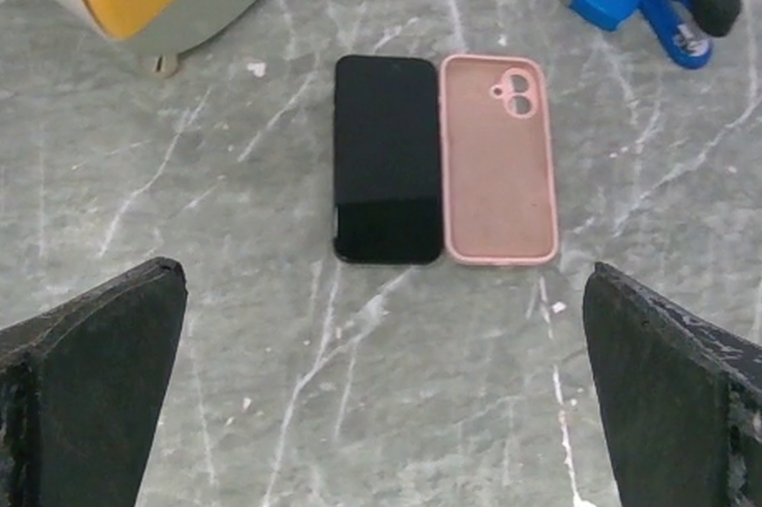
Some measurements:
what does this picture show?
a gripper's view of a black phone lying next to a pink phone case on a grey marbled surface, with parts of other objects along the top edge.
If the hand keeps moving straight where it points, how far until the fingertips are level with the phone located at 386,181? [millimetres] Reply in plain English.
The approach-axis offset between the TCP and the phone located at 386,181 is 222 mm.
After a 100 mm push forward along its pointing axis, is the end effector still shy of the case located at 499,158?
yes
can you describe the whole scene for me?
a grey marbled surface with white veins and small pale specks fills the view, with two dark gripper fingers coming in from the lower left and right. a black phone and a pink phone case lie side by side near the upper middle. part of a yellow and grey object shows at the top left, and something blue with a dark part is at the top right.
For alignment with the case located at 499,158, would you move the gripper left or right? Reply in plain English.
With the gripper as reference, the case located at 499,158 sits to the right.
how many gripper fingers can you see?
two of them
